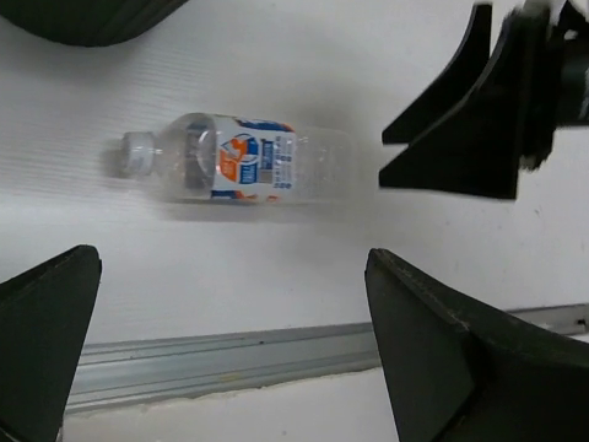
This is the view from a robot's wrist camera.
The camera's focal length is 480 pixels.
Find the distance between the surface at (152,167) and the surface at (101,87). Roughly 7.3 cm.
Measure the surface at (550,364) to the surface at (221,173), straight line. Roughly 29.7 cm.
Tell me how far into the scene the surface at (152,167) sits, measured from the camera. Roughly 36.3 cm.
Tell me the distance between the surface at (285,251) and the surface at (5,441). Roughly 36.7 cm.
depth of the surface at (285,251) Roughly 45.1 cm.
Looking at this photo, what's the depth of the surface at (215,328)? Roughly 41.1 cm.
Guess how far the surface at (5,441) is from the lens. Roughly 8.8 cm.
